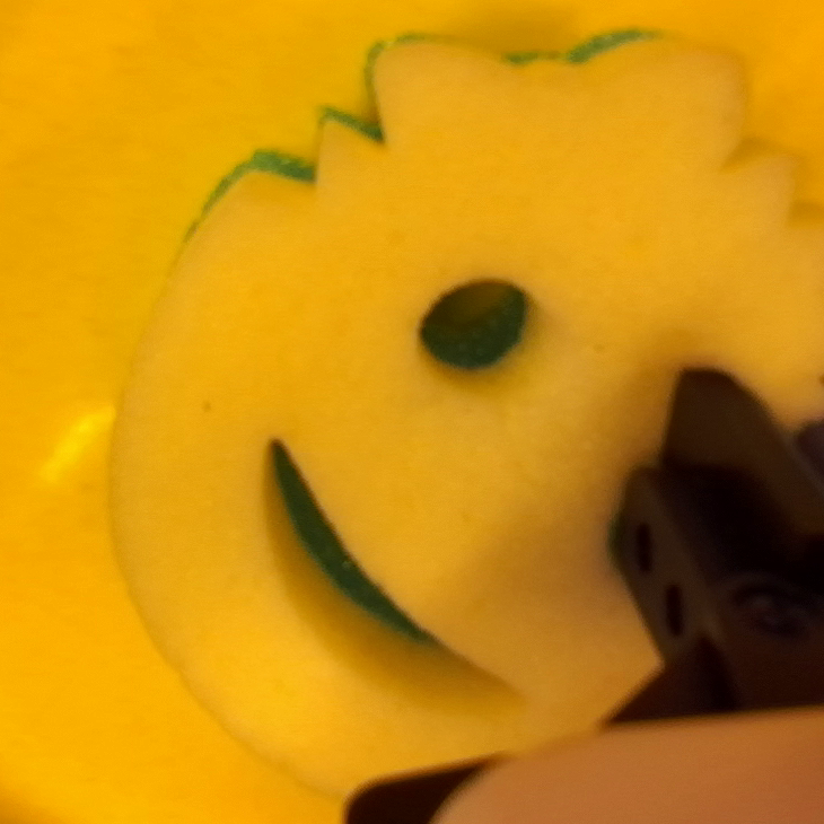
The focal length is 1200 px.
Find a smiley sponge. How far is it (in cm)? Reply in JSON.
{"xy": [314, 454], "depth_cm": 15.2}
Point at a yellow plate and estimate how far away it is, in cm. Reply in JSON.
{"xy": [5, 52], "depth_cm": 15.7}
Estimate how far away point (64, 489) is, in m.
0.189
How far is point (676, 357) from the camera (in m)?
0.147
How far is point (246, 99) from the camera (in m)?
0.167
